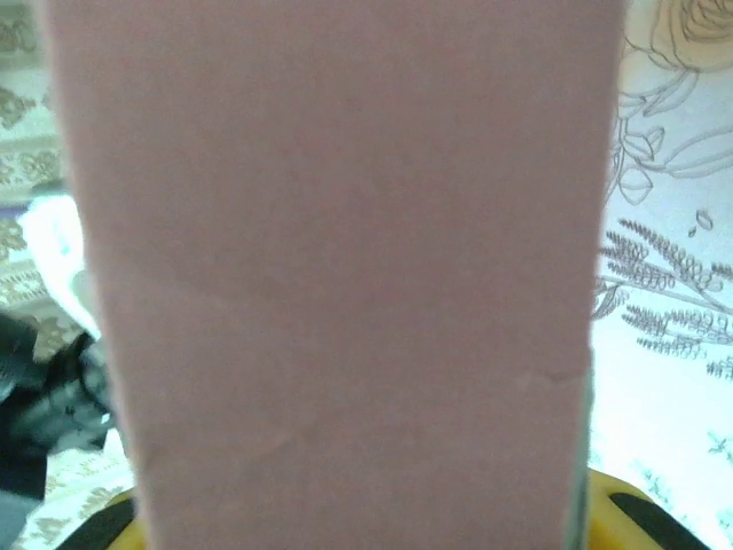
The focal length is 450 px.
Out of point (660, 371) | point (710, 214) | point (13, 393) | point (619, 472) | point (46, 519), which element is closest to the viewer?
point (710, 214)

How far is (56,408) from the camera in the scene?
24.2cm

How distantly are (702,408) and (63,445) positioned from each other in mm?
307

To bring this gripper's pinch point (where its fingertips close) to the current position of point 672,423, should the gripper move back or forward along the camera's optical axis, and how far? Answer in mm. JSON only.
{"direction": "forward", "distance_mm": 33}

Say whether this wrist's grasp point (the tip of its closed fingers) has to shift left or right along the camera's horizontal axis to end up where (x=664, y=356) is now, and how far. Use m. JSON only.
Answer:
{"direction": "right", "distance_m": 0.081}

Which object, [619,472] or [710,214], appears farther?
[619,472]

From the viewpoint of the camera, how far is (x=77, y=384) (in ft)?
0.779

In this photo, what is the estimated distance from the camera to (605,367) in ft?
0.466

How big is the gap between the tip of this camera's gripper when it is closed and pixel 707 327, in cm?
8.8

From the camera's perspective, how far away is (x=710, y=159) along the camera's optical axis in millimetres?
100

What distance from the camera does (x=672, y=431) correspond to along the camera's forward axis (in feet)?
0.417

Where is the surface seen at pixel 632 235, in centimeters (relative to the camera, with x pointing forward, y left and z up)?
(12.2, -7.2, 1.1)

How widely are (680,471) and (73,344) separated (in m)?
0.286

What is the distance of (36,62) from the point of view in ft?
1.706

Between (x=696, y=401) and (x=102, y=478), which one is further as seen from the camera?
(x=102, y=478)

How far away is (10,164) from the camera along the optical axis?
0.530 m

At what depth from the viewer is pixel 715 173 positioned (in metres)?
0.100

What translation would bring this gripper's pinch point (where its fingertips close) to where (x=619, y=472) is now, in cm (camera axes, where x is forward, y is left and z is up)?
(5.6, -8.3, -3.1)

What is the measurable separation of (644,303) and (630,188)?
3.2cm

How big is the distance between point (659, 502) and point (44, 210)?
0.879 feet

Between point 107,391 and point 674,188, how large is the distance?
26.5 centimetres

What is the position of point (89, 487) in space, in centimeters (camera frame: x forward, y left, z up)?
(60.8, 38.5, -29.3)

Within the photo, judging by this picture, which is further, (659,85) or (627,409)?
(627,409)

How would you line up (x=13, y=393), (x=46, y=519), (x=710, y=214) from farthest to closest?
(x=46, y=519) > (x=13, y=393) > (x=710, y=214)

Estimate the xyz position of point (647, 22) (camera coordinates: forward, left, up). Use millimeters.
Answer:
(104, -65, 59)

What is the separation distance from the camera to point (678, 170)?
0.351 ft
